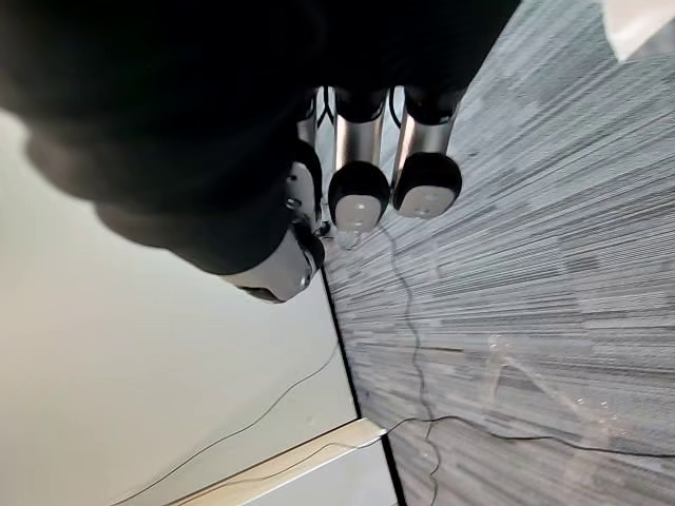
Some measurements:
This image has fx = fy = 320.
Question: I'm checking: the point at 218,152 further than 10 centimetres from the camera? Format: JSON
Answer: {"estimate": false}

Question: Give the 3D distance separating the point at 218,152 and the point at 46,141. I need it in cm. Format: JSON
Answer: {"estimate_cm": 6.0}

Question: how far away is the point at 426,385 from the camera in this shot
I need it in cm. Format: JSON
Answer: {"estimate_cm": 145.6}

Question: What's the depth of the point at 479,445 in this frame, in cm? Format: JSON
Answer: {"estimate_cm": 118.4}

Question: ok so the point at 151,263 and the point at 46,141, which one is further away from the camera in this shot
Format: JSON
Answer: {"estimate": "point at 151,263"}

